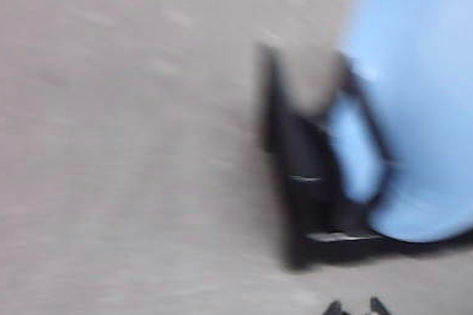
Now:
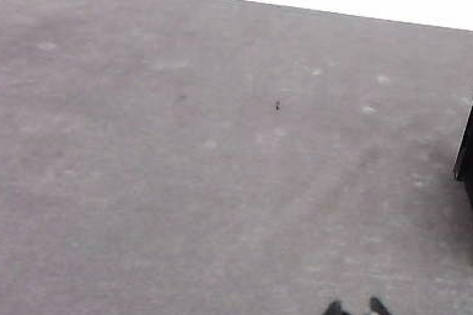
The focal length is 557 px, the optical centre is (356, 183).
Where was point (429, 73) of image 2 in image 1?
[233, 3]
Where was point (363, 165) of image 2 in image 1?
[161, 150]
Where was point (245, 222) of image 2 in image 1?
[30, 256]
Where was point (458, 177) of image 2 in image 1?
[266, 148]
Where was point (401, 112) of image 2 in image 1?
[202, 66]
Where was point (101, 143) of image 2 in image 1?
out of view
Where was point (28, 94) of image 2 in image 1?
out of view
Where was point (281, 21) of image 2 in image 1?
out of view
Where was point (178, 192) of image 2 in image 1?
out of view
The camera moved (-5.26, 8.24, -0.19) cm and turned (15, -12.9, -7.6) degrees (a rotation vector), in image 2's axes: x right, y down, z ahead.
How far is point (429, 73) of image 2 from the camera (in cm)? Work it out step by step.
Match in image 1: (233, 3)
Lens distortion: small
Without the rotation = (233, 3) rotated by (-15, 12.9, 7.6) degrees = (377, 151)
Disparity in y = 151 − 73 = 78 px
Pixels from centre = 151 − 183 = -32 px
Depth = (focal length × move down − pixels from centre × move ahead) ÷ disparity = (557 × 8.24 − (-32) × (-0.19)) ÷ 78 = (4589.68 − 6.08) ÷ 78 = 4583.6 ÷ 78 = 58.8 cm
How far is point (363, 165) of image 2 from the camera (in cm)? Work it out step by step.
Match in image 1: (161, 150)
Lens distortion: small
Without the rotation = (161, 150) rotated by (-15, 12.9, 7.6) degrees = (288, 279)
Disparity in y = 279 − 165 = 114 px
Pixels from centre = 279 − 183 = 96 px
Depth = (focal length × move down − pixels from centre × move ahead) ÷ disparity = (557 × 8.24 − 96 × (-0.19)) ÷ 114 = (4589.68 − (-18.24)) ÷ 114 = 4607.92 ÷ 114 = 40.4 cm
